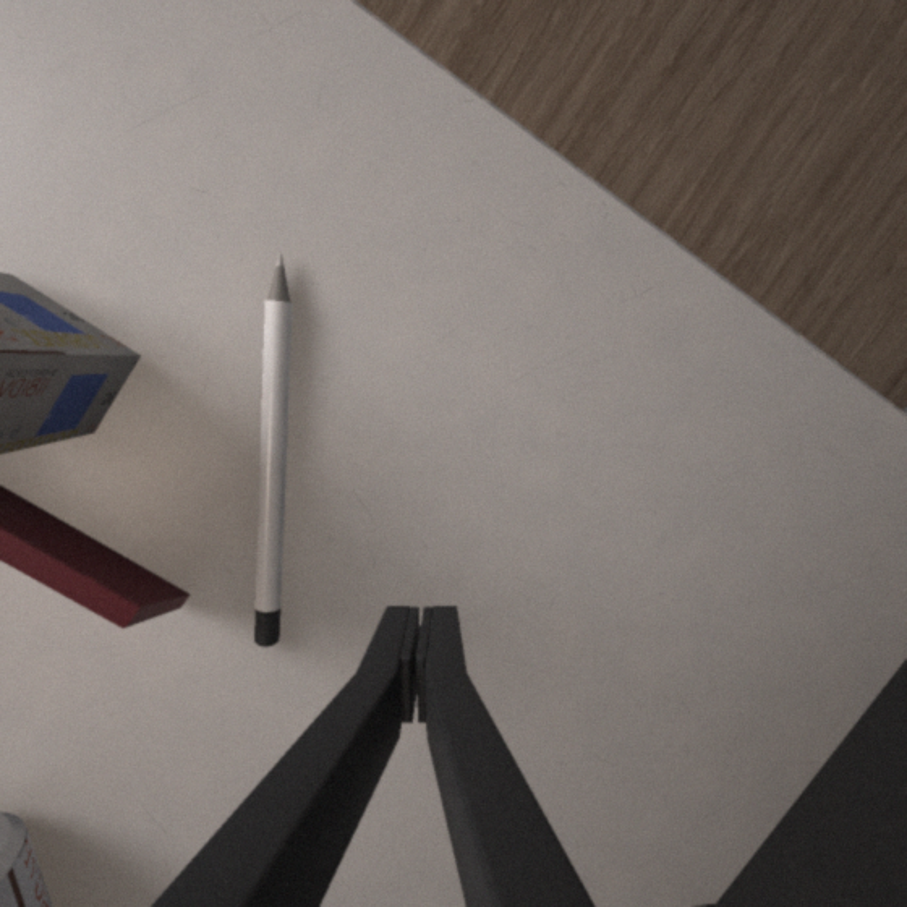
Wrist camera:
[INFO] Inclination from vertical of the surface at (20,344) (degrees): 0
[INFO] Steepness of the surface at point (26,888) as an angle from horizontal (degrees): 80
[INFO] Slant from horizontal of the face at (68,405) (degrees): 90
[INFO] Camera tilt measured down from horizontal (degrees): 80
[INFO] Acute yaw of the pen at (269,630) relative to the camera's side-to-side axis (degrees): 85
